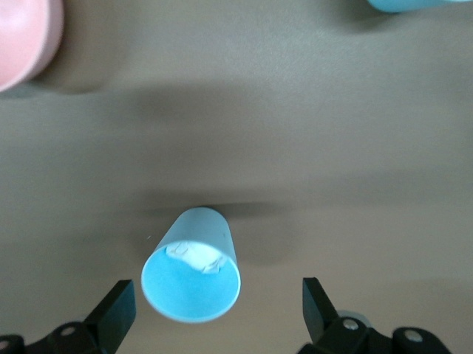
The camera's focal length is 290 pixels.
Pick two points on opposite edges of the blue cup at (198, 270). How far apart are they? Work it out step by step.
Actual span ≈ 9.0 cm
Endpoints: (166, 316), (228, 228)
Apparent span = √((228 − 166)² + (316 − 228)²) = 108 px
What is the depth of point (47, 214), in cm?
29.0
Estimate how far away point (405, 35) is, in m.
0.237
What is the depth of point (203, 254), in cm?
28.3
